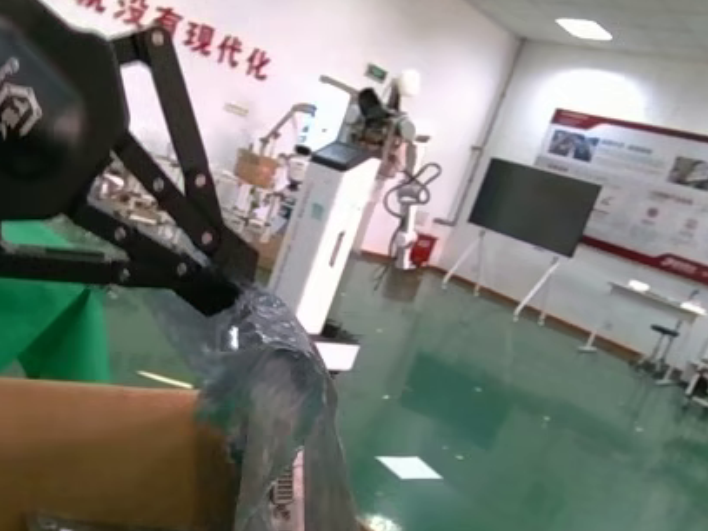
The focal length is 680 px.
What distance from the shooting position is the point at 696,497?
368.0cm

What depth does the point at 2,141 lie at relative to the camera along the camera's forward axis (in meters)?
0.227

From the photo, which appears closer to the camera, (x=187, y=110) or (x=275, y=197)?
(x=187, y=110)

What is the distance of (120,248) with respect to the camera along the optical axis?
10.17 inches

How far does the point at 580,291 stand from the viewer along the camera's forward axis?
674.1 cm

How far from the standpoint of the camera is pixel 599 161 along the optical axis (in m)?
6.941

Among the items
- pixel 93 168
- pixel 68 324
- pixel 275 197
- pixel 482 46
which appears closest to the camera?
pixel 93 168

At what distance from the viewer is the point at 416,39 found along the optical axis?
289.63 inches

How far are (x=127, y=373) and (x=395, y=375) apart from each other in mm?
1664

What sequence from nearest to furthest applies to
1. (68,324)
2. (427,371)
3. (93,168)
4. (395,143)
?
(93,168) < (68,324) < (395,143) < (427,371)

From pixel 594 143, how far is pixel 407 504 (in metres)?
5.376

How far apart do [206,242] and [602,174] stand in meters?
7.108

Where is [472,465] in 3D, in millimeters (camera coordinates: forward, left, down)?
(3094, -537, 914)

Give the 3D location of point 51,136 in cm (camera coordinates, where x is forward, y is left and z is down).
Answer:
(23.3, 10.5, -4.5)

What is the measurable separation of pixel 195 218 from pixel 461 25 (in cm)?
782.5

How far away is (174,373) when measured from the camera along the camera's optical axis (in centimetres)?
312.4

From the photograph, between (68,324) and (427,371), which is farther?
(427,371)

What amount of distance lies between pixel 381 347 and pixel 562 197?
3024 mm

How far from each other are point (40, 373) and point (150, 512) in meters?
0.996

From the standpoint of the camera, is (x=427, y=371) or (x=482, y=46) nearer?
(x=427, y=371)

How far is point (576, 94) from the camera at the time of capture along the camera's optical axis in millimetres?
7226

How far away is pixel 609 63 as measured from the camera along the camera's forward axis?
7137 mm

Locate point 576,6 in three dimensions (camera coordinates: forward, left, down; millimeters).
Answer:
(6771, -2058, -2401)
